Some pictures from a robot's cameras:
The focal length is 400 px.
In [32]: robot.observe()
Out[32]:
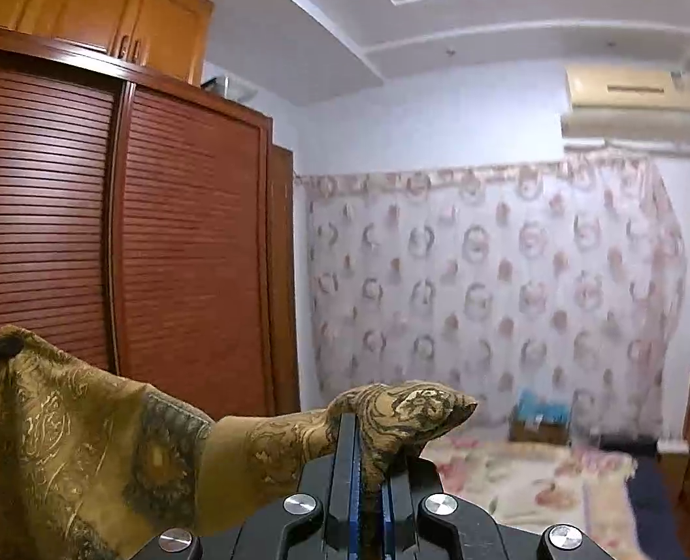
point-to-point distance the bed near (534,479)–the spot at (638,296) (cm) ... 118
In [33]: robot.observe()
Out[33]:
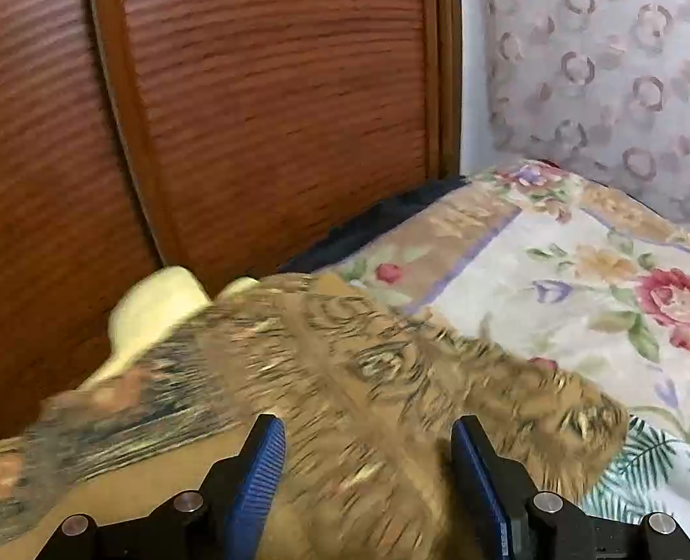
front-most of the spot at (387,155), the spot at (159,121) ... spot at (159,121)
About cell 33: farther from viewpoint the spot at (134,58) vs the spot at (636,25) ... spot at (636,25)
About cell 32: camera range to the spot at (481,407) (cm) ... 218
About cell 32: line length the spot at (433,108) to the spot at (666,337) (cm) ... 189
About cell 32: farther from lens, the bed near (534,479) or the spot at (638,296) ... spot at (638,296)
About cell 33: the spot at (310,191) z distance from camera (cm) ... 90
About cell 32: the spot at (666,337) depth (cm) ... 169
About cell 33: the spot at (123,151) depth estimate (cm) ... 59
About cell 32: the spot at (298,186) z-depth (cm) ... 272
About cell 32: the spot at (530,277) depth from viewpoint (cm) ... 208
